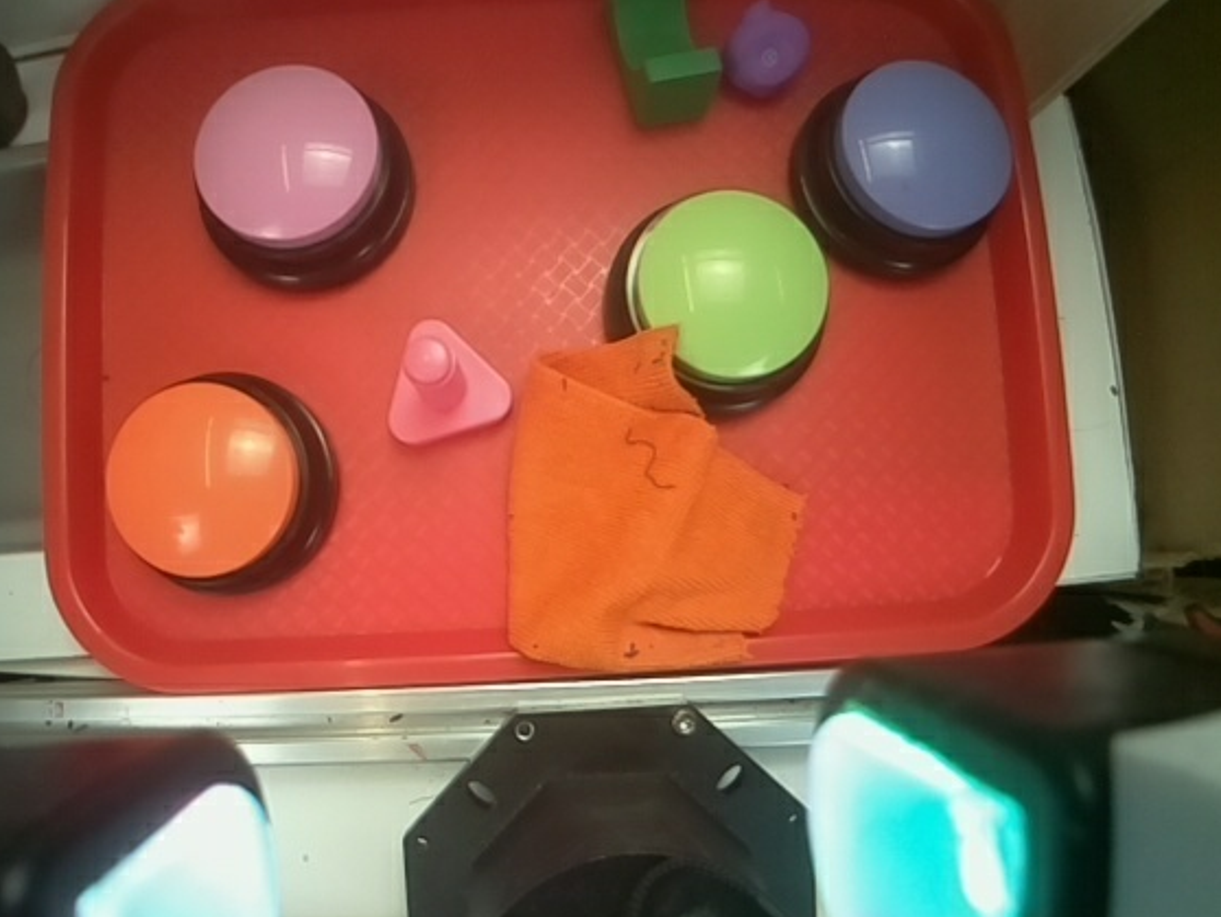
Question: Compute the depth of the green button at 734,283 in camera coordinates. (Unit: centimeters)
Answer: 26.1cm

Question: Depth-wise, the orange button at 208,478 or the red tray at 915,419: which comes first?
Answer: The orange button

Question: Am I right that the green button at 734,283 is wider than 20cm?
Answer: No

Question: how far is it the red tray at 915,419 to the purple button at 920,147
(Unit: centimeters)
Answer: 10.7cm

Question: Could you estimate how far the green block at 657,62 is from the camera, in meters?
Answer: 0.280m

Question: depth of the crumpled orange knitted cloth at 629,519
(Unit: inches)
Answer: 10.5in

